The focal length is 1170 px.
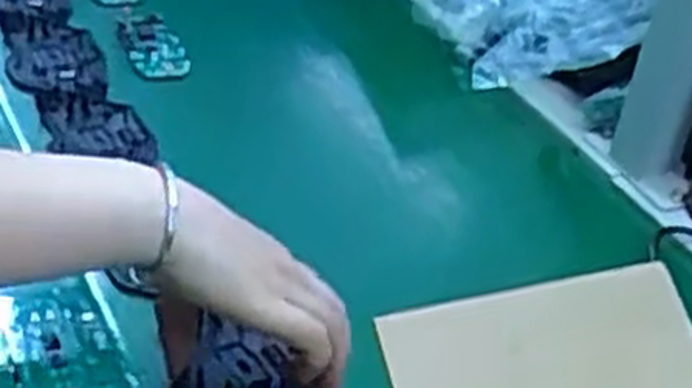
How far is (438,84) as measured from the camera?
101.6 centimetres

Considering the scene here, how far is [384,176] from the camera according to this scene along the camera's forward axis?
86.1 cm

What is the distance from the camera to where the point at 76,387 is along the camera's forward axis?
53.8cm

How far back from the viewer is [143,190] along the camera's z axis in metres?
0.548

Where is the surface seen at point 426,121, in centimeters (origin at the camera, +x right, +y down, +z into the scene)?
(7.0, -6.3, 101.7)

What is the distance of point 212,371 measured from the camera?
0.630m

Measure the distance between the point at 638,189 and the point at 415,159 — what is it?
0.719 feet

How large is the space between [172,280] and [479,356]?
230 millimetres

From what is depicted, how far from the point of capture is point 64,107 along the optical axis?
2.750ft

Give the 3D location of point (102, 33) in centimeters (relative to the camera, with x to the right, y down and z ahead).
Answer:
(-19.8, -13.1, 94.5)

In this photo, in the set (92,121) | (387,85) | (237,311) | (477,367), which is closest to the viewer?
(477,367)

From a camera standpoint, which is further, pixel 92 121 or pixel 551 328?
pixel 92 121

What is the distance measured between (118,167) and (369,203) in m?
0.336

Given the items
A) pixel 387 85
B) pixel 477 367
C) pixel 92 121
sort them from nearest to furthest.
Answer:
pixel 477 367, pixel 92 121, pixel 387 85

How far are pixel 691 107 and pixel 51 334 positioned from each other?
511 millimetres

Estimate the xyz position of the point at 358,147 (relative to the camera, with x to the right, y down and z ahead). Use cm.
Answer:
(0.9, -3.4, 85.8)

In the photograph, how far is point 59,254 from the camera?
0.528m

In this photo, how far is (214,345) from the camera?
25.87 inches

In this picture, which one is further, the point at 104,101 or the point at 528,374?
the point at 104,101

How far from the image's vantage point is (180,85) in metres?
0.902

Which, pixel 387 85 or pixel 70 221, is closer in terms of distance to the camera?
pixel 70 221

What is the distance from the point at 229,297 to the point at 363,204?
30.1 centimetres

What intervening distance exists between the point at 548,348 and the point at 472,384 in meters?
0.032
